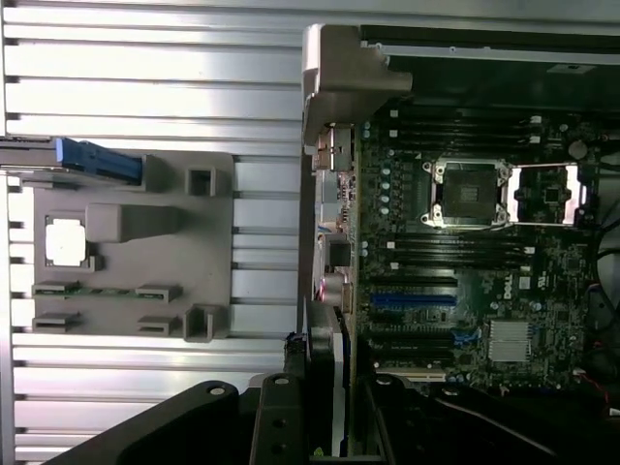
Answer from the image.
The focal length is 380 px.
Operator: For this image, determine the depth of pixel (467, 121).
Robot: 15.8 inches.
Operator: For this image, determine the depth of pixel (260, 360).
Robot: 17.2 inches.
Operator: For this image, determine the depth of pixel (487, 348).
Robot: 16.4 inches.
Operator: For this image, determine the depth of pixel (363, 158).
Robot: 15.9 inches.
